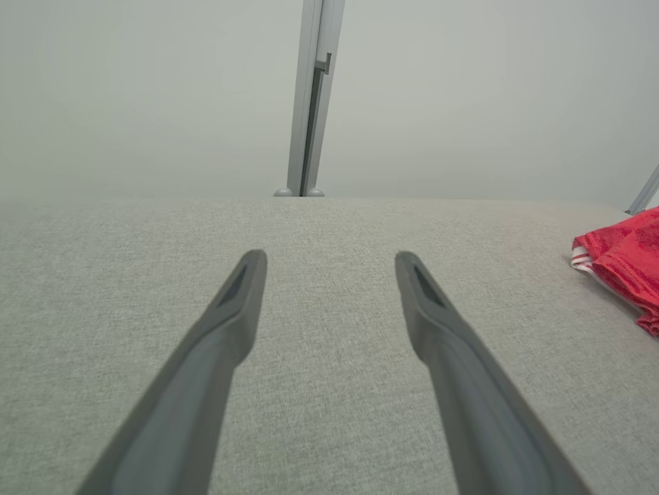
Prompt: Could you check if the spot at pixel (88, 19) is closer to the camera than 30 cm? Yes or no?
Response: no

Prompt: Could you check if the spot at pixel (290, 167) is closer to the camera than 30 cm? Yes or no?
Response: no

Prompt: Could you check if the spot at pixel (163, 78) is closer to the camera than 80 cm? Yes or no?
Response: yes

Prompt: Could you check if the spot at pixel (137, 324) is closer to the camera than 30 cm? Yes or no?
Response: yes

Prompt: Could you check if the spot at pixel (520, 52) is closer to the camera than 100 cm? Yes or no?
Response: yes

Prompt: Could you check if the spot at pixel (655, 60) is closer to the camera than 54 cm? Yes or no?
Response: no

